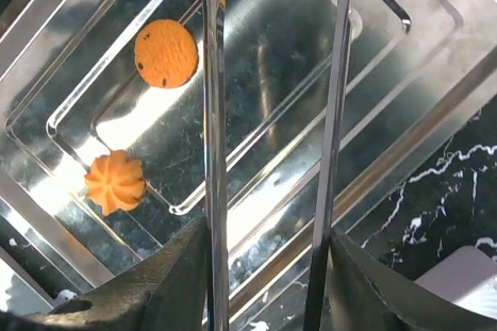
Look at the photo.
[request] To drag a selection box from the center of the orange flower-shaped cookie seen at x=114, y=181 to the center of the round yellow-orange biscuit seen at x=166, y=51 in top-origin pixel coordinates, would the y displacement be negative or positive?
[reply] negative
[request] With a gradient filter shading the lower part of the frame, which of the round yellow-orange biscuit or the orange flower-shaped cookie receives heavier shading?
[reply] the orange flower-shaped cookie
